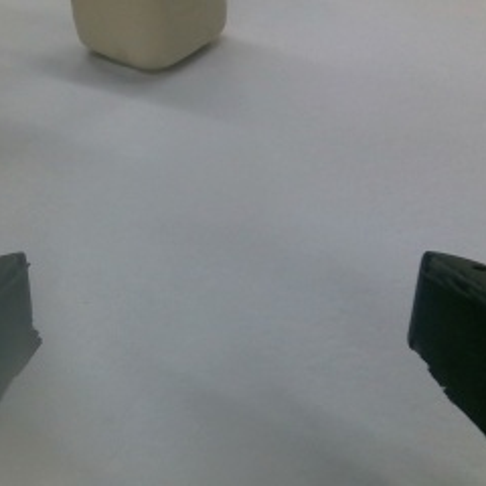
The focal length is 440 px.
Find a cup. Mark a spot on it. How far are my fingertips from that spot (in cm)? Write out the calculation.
Where the fingertips would meet: at (216, 268), depth ≈ 11.2 cm
Cup: at (150, 31), depth ≈ 24.7 cm
Ahead = object depth − fingertip depth = 24.7 − 11.2 = 13.5 cm
Right of the fingertips ≈ -2.6 cm
Down from the fingertips ≈ -12.5 cm
Straight-line distance = √(ahead² + right² + down²) = √(13.5² + (-2.6)² + (-12.5)²) = 18.6 cm
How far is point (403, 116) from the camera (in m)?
0.228
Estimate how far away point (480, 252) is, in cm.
16.6
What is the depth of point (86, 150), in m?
0.223
